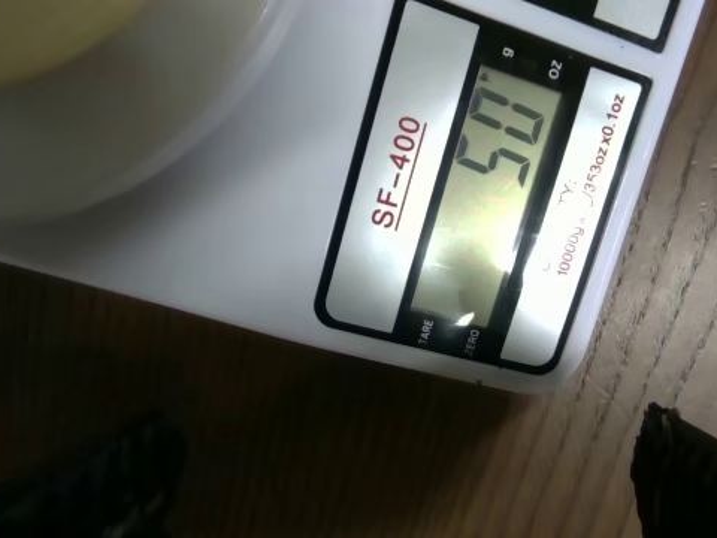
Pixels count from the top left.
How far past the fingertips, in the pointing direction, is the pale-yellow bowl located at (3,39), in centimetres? 1.1 cm
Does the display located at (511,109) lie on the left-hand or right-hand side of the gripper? right
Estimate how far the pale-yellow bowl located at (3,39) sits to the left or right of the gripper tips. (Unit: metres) left by 0.062 m
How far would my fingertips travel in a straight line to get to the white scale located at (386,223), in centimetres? 4.4 cm
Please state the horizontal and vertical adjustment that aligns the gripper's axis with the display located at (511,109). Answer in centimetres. right by 2.1 cm; up by 5.8 cm
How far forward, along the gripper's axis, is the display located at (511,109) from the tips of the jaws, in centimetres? 3.3 cm
